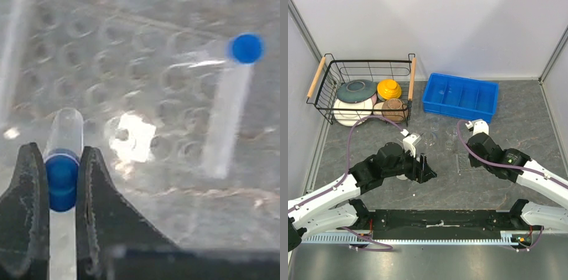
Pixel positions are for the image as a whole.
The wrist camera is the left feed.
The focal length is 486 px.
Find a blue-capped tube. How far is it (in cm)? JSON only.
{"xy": [228, 96], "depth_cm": 29.4}
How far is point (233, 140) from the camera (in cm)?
29.5
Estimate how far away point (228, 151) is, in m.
0.296
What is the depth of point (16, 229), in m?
0.085
